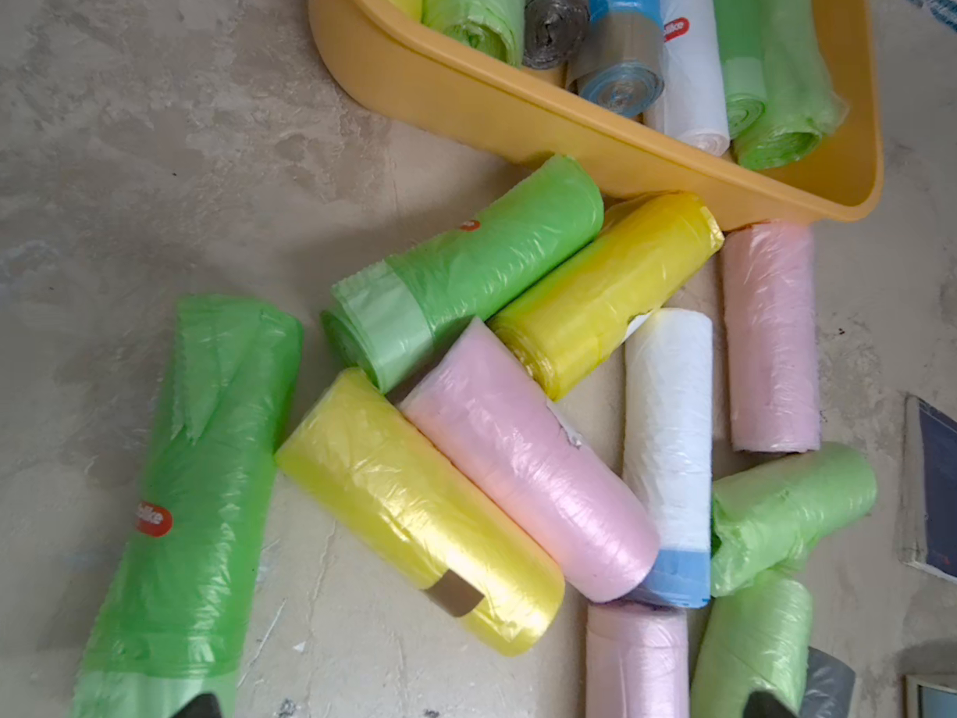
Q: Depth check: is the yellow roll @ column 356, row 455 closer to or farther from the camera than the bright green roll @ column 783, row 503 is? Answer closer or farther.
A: closer
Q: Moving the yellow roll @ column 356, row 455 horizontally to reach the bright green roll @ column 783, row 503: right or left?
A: right
